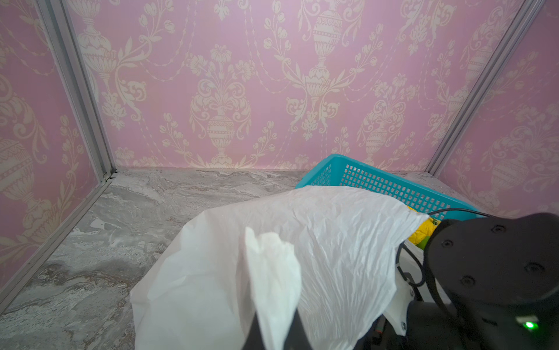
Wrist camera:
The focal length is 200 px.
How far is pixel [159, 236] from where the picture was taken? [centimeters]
39.4 cm.
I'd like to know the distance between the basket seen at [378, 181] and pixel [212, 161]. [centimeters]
50.3 cm.
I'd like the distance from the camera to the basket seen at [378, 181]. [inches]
21.1 in.
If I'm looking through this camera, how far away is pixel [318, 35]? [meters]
0.528 m.
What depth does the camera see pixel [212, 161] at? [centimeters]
64.5 cm.
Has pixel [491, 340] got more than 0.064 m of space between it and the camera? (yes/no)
Yes.
